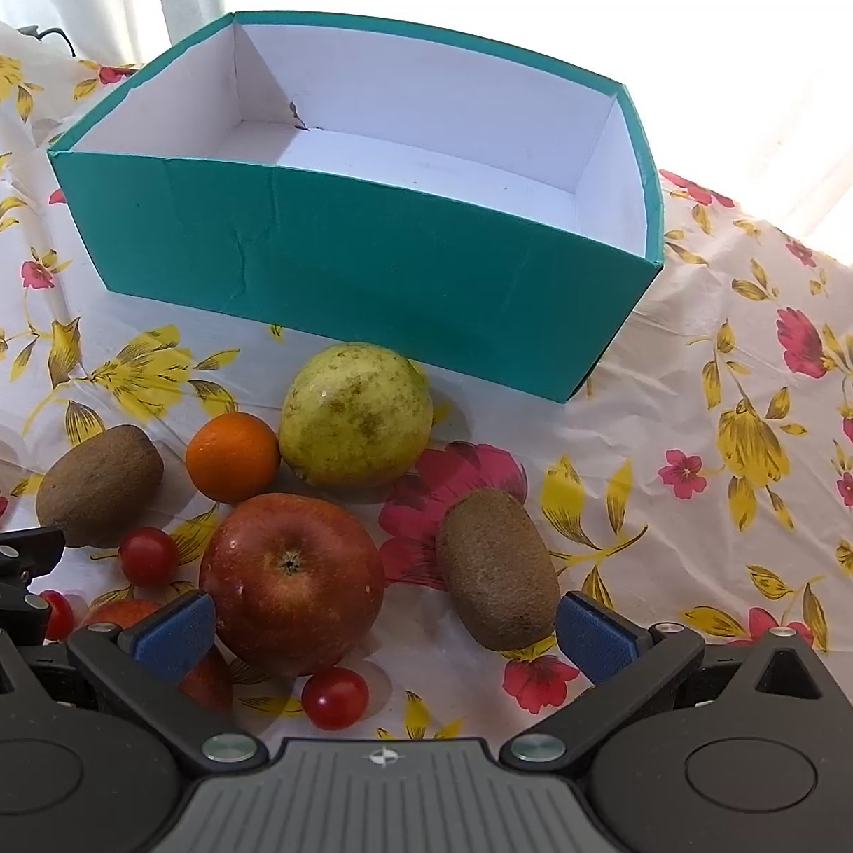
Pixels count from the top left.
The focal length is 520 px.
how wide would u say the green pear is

about 61 mm

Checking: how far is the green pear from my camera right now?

about 197 mm

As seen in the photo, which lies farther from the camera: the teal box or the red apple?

the teal box

